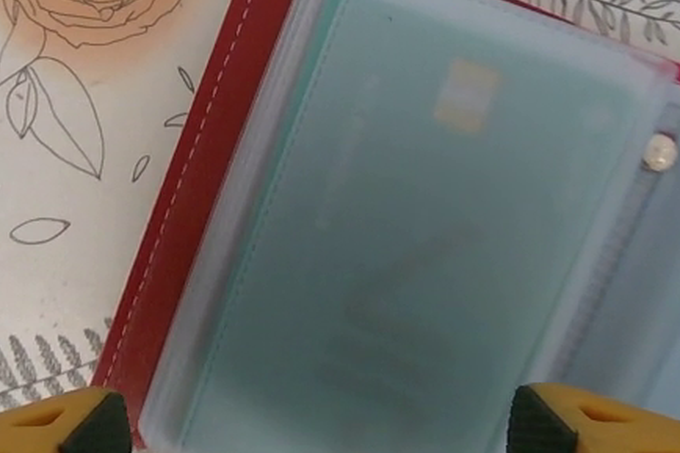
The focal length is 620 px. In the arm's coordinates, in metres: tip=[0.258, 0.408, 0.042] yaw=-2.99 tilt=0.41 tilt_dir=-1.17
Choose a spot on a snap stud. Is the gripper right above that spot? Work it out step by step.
Snap stud: pixel (661, 151)
Spot straight below the gripper: (329, 383)
Offset right in the image ≈ 0.058 m
Offset up in the image ≈ 0.040 m
Image right, in the arm's axes = (cos(yaw), sin(yaw)) = (cos(-2.99), sin(-2.99)) = (-0.989, -0.151)
Image up, in the arm's axes = (-sin(yaw), cos(yaw)) = (0.151, -0.989)
Move = offset right × image right + offset up × image up = 0.058 × (-0.989, -0.151) + 0.040 × (0.151, -0.989) = (-0.051, -0.048) m
Goal = tip + move = (0.258, 0.408) + (-0.051, -0.048) = (0.207, 0.360) m
Distance to move = √((-0.051)² + (-0.048)²) = 0.070 m
Lined up (within 0.02 m)? 0.070 ≥ 0.02, so no
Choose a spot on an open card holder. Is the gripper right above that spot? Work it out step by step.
Open card holder: pixel (198, 132)
Spot straight below the gripper: (329, 383)
Offset right in the image ≈ -0.025 m
Offset up in the image ≈ 0.044 m
Image right, in the arm's axes = (cos(yaw), sin(yaw)) = (cos(-2.99), sin(-2.99)) = (-0.989, -0.151)
Image up, in the arm's axes = (-sin(yaw), cos(yaw)) = (0.151, -0.989)
Move = offset right × image right + offset up × image up = -0.025 × (-0.989, -0.151) + 0.044 × (0.151, -0.989) = (0.031, -0.040) m
Goal = tip + move = (0.258, 0.408) + (0.031, -0.040) = (0.289, 0.368) m
Distance to move = √(0.031² + (-0.040)²) = 0.051 m
Lined up (within 0.02 m)? 0.051 ≥ 0.02, so no
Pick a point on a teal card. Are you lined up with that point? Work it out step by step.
Teal card: pixel (425, 273)
Spot straight below the gripper: (329, 383)
Offset right in the image ≈ 0.016 m
Offset up in the image ≈ 0.020 m
Image right, in the arm's axes = (cos(yaw), sin(yaw)) = (cos(-2.99), sin(-2.99)) = (-0.989, -0.151)
Image up, in the arm's axes = (-sin(yaw), cos(yaw)) = (0.151, -0.989)
Move = offset right × image right + offset up × image up = 0.016 × (-0.989, -0.151) + 0.020 × (0.151, -0.989) = (-0.013, -0.022) m
Goal = tip + move = (0.258, 0.408) + (-0.013, -0.022) = (0.245, 0.386) m
Distance to move = √((-0.013)² + (-0.022)²) = 0.026 m
Lined up (within 0.02 m)? 0.026 ≥ 0.02, so no
